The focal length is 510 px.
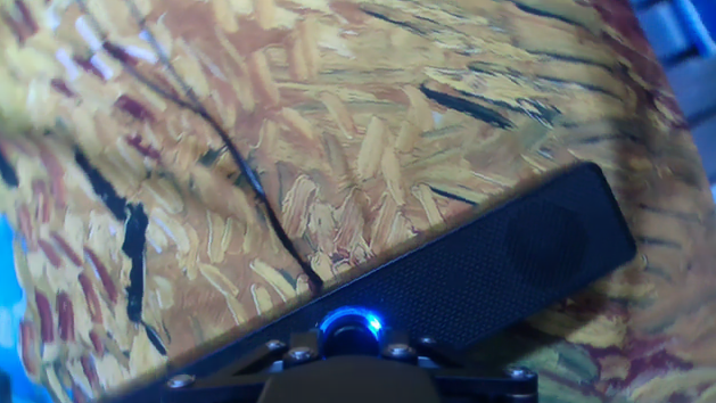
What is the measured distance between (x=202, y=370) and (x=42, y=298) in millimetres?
130

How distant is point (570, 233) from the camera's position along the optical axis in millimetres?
261

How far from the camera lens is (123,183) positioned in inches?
12.23

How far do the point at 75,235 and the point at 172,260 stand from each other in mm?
59

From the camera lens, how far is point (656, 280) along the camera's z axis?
1.059 ft

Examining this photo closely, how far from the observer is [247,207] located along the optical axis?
313 mm

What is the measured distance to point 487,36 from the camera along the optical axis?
321mm

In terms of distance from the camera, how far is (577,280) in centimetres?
26.1

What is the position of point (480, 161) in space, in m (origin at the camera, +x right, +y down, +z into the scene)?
(0.077, -0.025, 0.320)

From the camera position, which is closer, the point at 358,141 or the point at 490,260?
the point at 490,260

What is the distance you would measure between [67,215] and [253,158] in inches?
4.51

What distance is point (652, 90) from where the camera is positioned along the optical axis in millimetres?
324

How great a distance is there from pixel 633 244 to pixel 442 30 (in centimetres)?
16.6

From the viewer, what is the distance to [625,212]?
322mm

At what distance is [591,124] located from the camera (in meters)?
0.32

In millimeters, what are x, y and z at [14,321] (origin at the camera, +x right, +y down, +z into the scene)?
(-202, 71, 304)

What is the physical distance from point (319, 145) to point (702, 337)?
10.63 inches

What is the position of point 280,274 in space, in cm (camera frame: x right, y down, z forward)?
(-4.7, 4.5, 31.3)

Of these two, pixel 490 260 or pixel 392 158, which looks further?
pixel 392 158

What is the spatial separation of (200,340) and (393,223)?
0.14 meters
